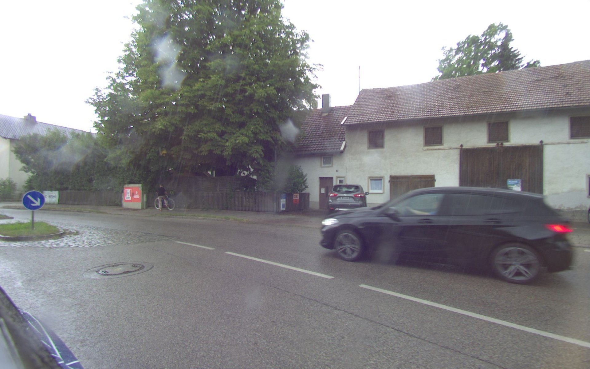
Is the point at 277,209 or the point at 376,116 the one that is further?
the point at 376,116

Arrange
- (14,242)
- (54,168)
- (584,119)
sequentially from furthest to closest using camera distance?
(54,168)
(584,119)
(14,242)

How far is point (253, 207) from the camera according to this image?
53.6 feet

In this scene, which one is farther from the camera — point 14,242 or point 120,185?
point 120,185

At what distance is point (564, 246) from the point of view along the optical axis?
4322 mm

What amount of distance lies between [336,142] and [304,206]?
4518 mm

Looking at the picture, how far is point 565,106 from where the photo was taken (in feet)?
46.0

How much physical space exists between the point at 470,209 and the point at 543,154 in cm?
1364

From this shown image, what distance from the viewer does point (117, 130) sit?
1487cm

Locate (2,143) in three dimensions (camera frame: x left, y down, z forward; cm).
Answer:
(3294, -446, 3505)

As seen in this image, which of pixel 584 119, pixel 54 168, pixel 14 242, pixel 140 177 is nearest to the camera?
pixel 14 242

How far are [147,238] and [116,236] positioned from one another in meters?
0.92

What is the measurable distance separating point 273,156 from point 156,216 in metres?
7.35

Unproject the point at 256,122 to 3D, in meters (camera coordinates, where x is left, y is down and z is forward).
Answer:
(1.85, -3.25, 16.87)

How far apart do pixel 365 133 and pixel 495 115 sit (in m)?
6.69

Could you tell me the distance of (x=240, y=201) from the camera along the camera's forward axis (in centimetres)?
1675

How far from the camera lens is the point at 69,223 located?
523 inches

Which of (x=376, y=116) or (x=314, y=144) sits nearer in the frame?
(x=376, y=116)

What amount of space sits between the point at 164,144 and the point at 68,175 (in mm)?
13232

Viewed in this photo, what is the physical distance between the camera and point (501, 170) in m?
15.7

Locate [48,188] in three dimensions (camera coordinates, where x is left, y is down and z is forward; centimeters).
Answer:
(1927, 41, 2439)

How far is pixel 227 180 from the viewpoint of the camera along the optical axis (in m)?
17.5

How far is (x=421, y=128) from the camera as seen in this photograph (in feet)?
56.9
